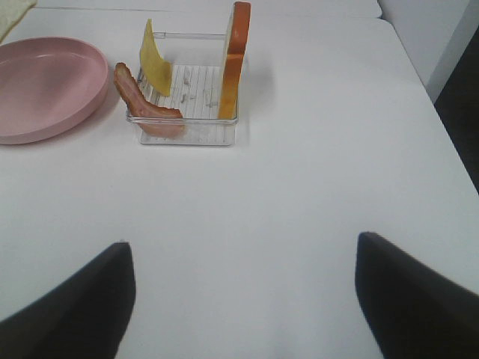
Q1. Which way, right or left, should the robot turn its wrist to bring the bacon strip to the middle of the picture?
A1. left

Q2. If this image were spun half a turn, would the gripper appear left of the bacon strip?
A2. yes

